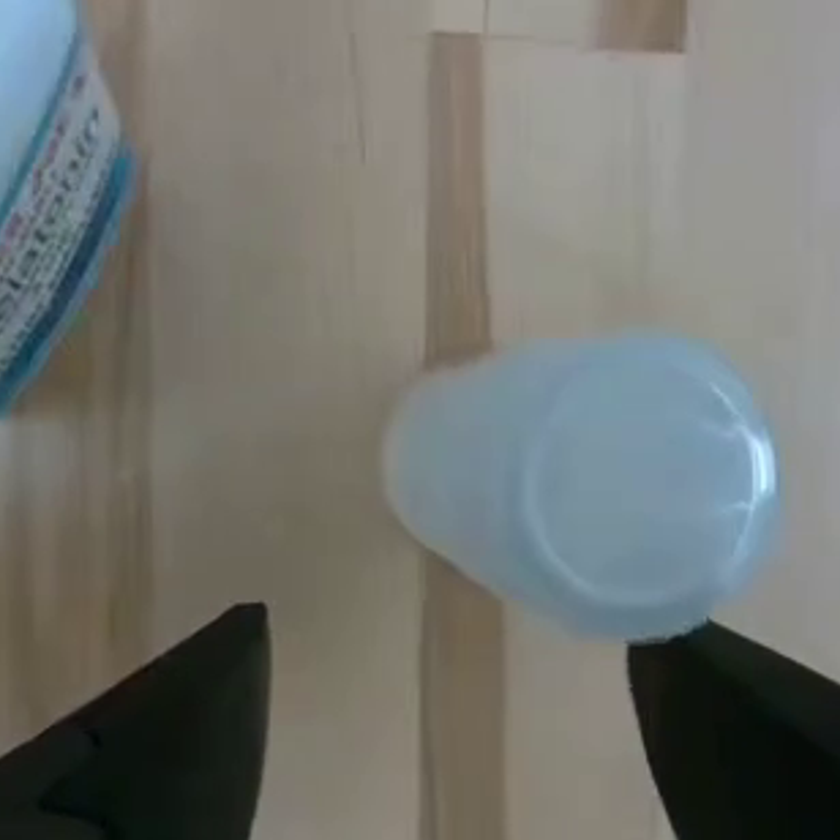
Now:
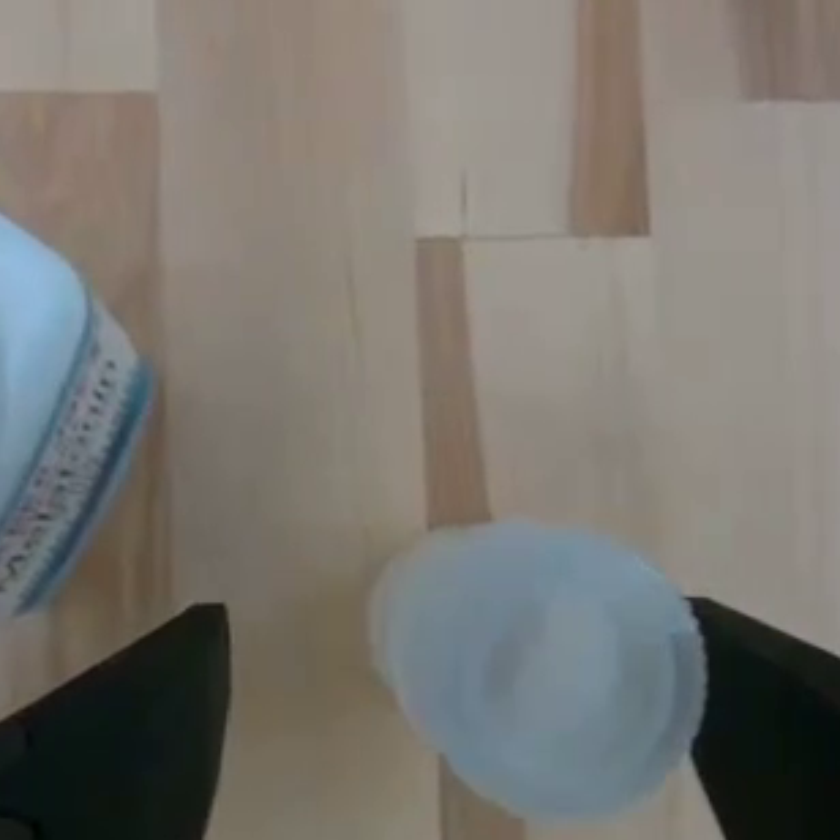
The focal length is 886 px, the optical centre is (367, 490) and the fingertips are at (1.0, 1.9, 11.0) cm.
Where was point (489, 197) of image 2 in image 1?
out of view
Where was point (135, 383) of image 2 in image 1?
[115, 158]
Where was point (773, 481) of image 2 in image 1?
[785, 343]
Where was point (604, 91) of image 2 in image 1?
out of view
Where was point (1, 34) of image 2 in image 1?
out of view
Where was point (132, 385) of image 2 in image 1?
[113, 159]
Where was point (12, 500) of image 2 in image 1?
out of view
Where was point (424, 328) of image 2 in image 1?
[434, 135]
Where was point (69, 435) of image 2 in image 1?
[47, 184]
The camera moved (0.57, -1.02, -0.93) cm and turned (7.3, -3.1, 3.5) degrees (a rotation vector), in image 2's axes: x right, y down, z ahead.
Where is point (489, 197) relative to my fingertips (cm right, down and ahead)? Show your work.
In image 1: out of view, so can't triangulate
Depth by eye ~ 15.8 cm
Right of the camera = (x - centre x) * depth / focal length = (489 - 367) * 15.8 / 886 = 2.2 cm
Down from the camera = (y - centre y) * depth / focal length = (197 - 490) * 15.8 / 886 = -5.2 cm
Offset = (right, down, depth) - fingertips = (2.2, -5.2, 15.8) - (1.0, 1.9, 11.0) = (1.2, -7.1, 4.8) cm
Would closing now pinch that exact spot? no
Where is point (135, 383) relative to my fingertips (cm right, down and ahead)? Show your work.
In image 1: (115, 158)
Lens distortion: small
With the camera's turn undone = (115, 158) rotated by (-7.3, 3.1, -3.5) degrees = (159, 299)
Parallax in y = 299 - 383 = -84 px
Pixels from centre = 299 - 490 = -191 px
Depth = (focal length * move down - pixels from centre * move ahead) / parallax = (886 * (-1.02) - (-191) * (-0.93)) / (-84) = (-903.72 - 177.63) / (-84) = -1081.35 / (-84) = 12.9 cm
Right of the camera = (x - centre x) * depth / focal length = (135 - 367) * 12.9 / 886 = -3.4 cm
Down from the camera = (y - centre y) * depth / focal length = (383 - 490) * 12.9 / 886 = -1.6 cm
Offset = (right, down, depth) - fingertips = (-3.4, -1.6, 12.9) - (1.0, 1.9, 11.0) = (-4.4, -3.5, 1.9) cm
Would closing now pinch that exact spot? no
